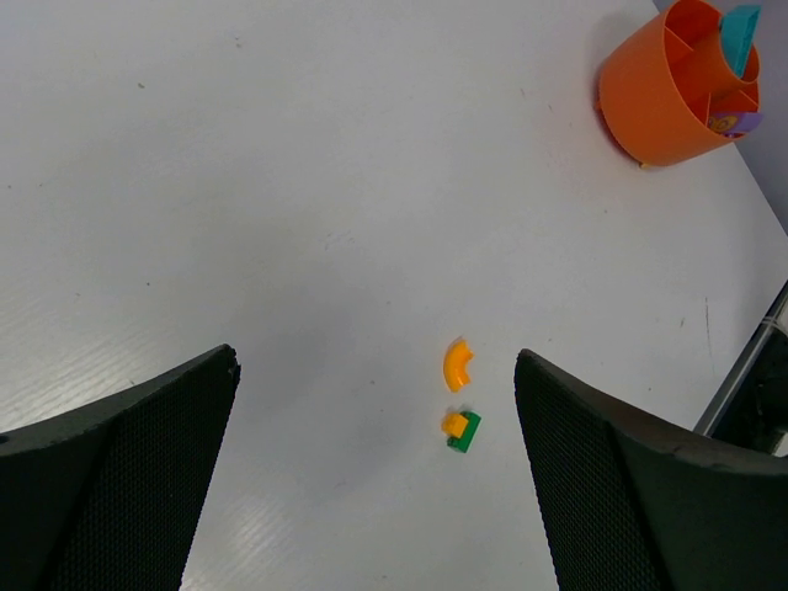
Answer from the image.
What side-to-side motion aligns the claw with the small orange plastic brick at <456, 424>?
Answer:
right 5.5 cm
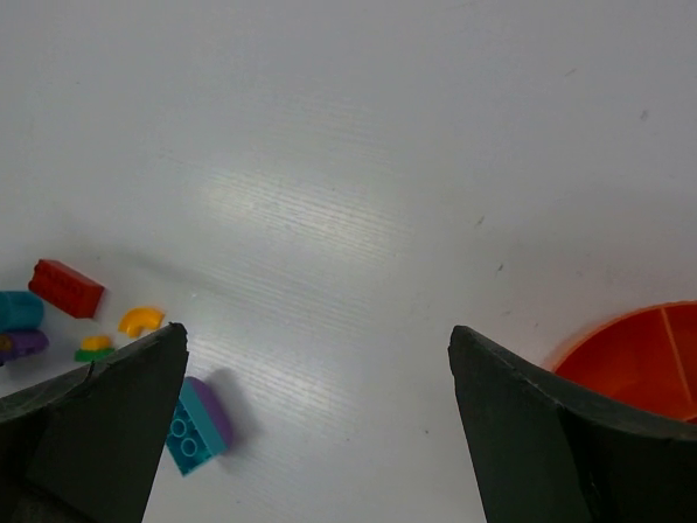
What side-to-side motion aligns the claw with the purple lego at <202, 390>?
Answer:
left 9.8 cm
